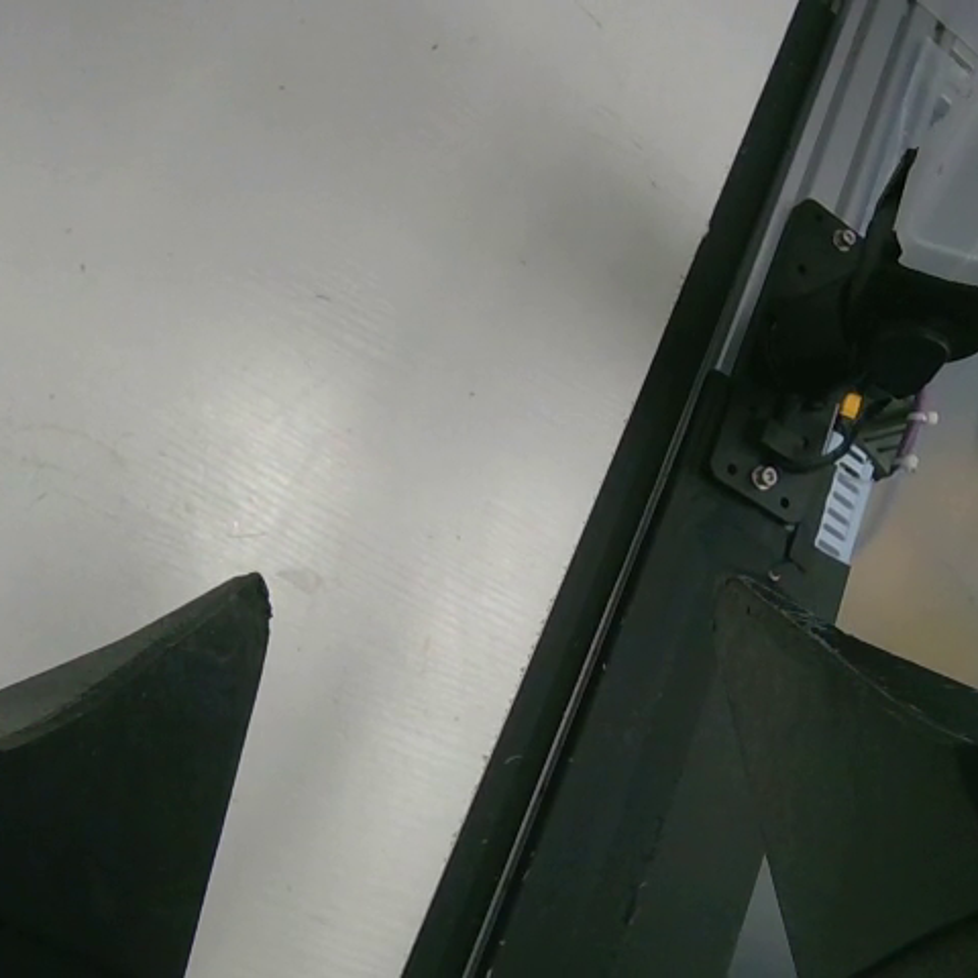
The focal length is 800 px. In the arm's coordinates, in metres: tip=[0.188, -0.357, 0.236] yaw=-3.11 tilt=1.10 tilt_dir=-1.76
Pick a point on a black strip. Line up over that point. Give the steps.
Black strip: at (485, 844)
Spot straight below the gripper: (294, 617)
Gap right in the picture: about 0.092 m
Gap up in the picture: about -0.104 m
Picture right, in the arm's axes = (cos(yaw), sin(yaw)) = (cos(-3.11), sin(-3.11)) = (-1.000, -0.032)
Picture up, in the arm's axes = (-sin(yaw), cos(yaw)) = (0.032, -1.000)
Move = gap right * picture right + gap up * picture up = 0.092 * (-1.000, -0.032) + (-0.104) * (0.032, -1.000) = (-0.095, 0.101) m
New position = tip + move = (0.188, -0.357) + (-0.095, 0.101) = (0.093, -0.256) m
Length of the move = sqrt((-0.095)^2 + 0.101^2) = 0.139 m
Lined up to begin with (within 0.02 m)? 0.139 >= 0.02, so no
